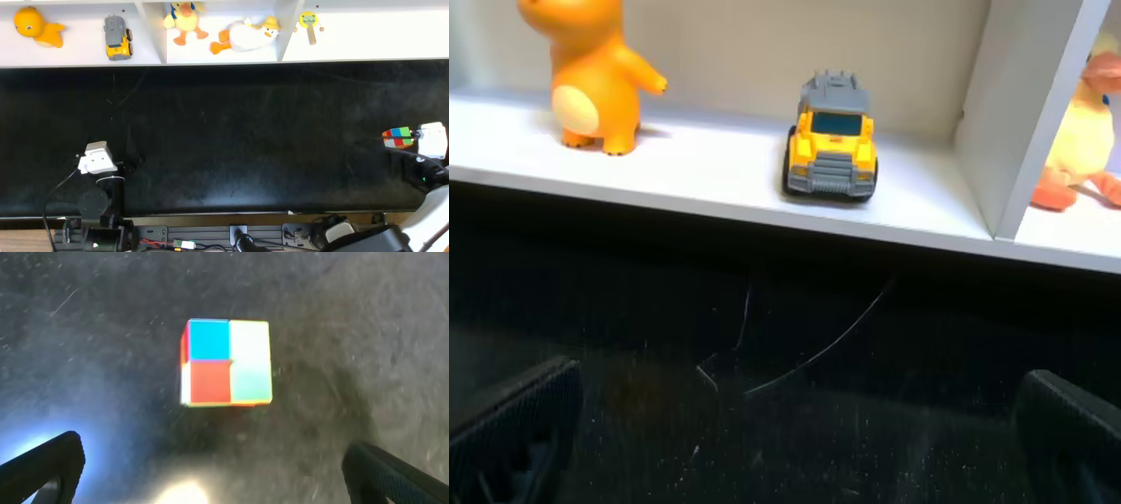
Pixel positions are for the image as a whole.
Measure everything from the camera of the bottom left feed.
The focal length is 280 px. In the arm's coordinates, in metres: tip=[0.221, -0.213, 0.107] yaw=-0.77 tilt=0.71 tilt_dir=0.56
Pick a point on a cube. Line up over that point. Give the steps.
Cube: pixel (226, 362)
Where the gripper would land: (186, 423)
Error right in the image: about 0.017 m
Error up in the image: about 0.039 m
Image right, in the arm's axes = (cos(yaw), sin(yaw)) = (cos(-0.77), sin(-0.77)) = (0.718, -0.696)
Image up, in the arm's axes = (-sin(yaw), cos(yaw)) = (0.696, 0.718)
Move = error right * image right + error up * image up = 0.017 * (0.718, -0.696) + 0.039 * (0.696, 0.718) = (0.039, 0.016) m
Target = tip + move = (0.221, -0.213) + (0.039, 0.016) = (0.260, -0.197) m
Distance to move = sqrt(0.039^2 + 0.016^2) = 0.042 m
Lined up to begin with (within 0.02 m)? 0.042 >= 0.02, so no
